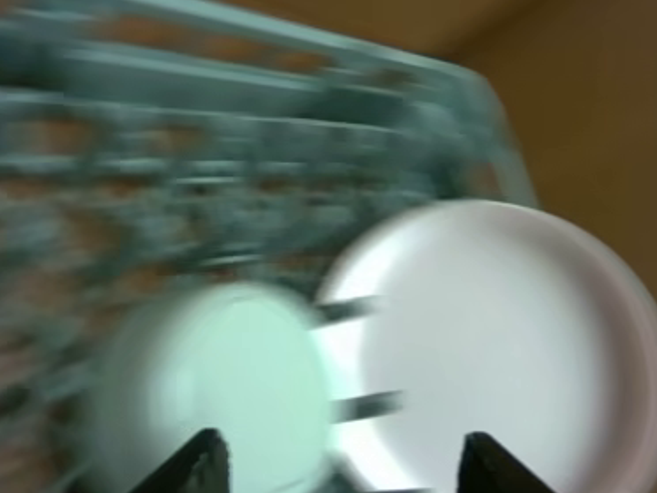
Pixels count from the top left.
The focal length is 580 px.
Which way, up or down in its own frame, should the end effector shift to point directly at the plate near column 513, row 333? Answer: Go down.
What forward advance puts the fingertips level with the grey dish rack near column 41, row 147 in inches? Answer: Still 8 in.
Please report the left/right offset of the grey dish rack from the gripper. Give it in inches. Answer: Just about 6 in left.
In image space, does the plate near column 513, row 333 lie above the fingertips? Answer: Yes.
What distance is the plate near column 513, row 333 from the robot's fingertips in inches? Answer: That's about 10 in.
